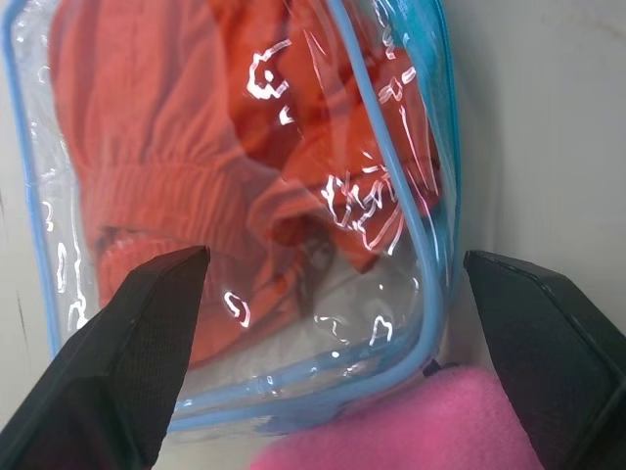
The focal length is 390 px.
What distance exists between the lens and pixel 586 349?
0.06 metres

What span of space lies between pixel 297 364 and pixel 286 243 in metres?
0.04

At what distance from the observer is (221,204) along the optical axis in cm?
12.9

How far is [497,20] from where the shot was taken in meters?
0.12

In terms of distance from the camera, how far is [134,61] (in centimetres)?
14.8

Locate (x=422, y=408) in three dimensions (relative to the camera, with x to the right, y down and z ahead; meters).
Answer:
(0.031, 0.050, 0.110)

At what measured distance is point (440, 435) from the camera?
10.5 centimetres

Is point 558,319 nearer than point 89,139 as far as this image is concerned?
Yes

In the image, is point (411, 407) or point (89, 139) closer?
point (411, 407)

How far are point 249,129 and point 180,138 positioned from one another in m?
0.03

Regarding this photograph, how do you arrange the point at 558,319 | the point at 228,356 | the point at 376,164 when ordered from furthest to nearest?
the point at 228,356 → the point at 376,164 → the point at 558,319

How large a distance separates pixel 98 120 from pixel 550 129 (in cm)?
16.2

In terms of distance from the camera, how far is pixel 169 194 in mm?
131

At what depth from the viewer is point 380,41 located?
108 mm

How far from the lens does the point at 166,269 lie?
3.01 inches

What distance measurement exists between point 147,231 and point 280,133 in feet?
0.19

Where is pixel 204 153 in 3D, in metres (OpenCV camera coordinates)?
(-0.036, -0.028, 0.129)

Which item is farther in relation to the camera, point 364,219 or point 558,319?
point 364,219

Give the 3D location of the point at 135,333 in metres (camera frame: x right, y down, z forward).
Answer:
(-0.029, 0.016, 0.063)

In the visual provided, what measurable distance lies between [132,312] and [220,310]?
73mm

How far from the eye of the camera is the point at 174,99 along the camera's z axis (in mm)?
135

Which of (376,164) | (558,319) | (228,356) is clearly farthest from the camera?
(228,356)

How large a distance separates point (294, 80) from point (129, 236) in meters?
0.08
